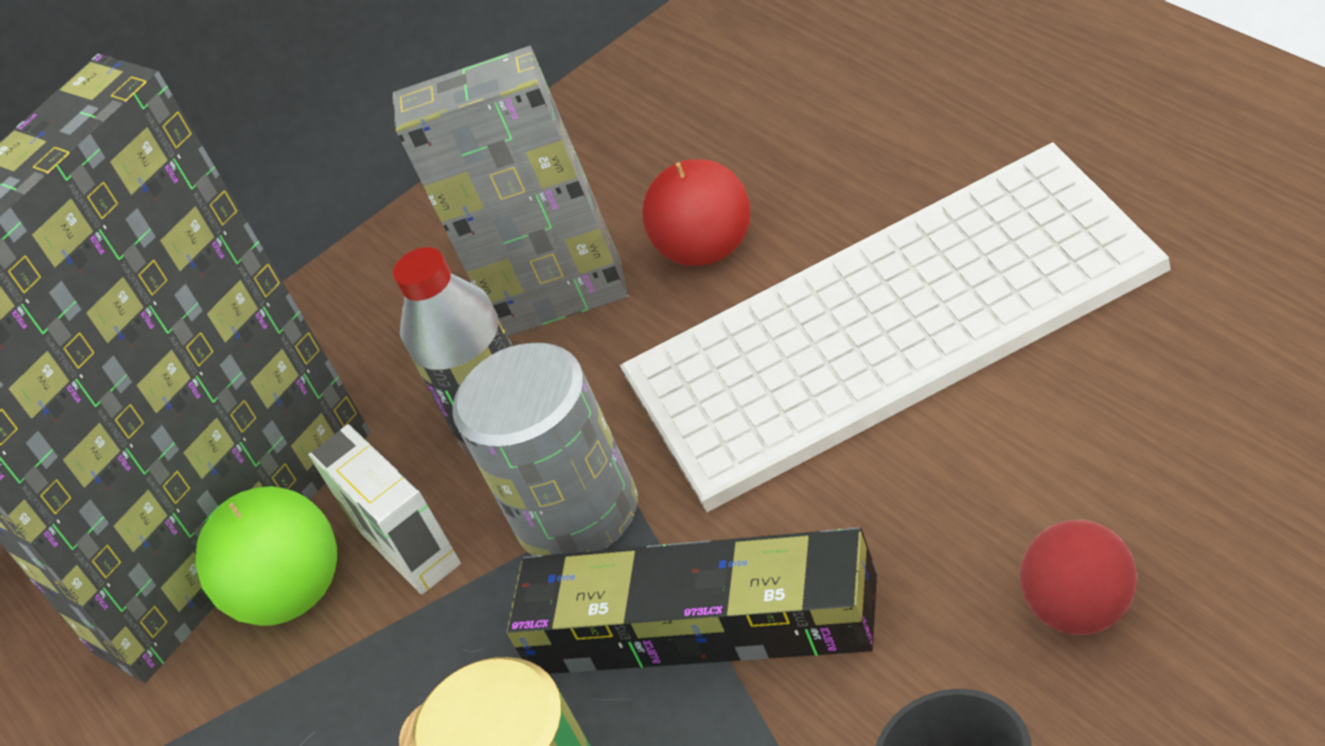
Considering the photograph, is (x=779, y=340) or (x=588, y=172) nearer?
(x=779, y=340)

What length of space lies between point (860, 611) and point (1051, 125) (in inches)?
15.90

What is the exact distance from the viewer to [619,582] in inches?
41.70

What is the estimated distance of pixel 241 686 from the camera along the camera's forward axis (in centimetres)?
114.4

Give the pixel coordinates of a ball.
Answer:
(1078,577)

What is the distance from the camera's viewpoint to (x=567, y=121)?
1420mm

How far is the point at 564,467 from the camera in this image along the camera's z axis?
42.46 inches

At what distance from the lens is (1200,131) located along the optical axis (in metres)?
1.228

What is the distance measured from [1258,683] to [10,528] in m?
0.648

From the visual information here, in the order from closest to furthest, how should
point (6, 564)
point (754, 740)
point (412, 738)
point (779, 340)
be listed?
point (412, 738)
point (754, 740)
point (779, 340)
point (6, 564)

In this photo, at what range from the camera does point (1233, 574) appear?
3.294ft

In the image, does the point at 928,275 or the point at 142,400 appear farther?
the point at 928,275

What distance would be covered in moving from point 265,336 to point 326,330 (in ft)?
0.567

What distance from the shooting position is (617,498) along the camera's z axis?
1.119 meters

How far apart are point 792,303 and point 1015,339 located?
0.458 feet

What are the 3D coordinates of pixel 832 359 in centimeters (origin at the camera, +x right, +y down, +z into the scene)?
(9.8, -0.8, 116.3)

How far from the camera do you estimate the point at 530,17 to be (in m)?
1.554

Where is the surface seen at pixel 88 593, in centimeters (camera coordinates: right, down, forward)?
(-31.8, 12.2, 111.5)
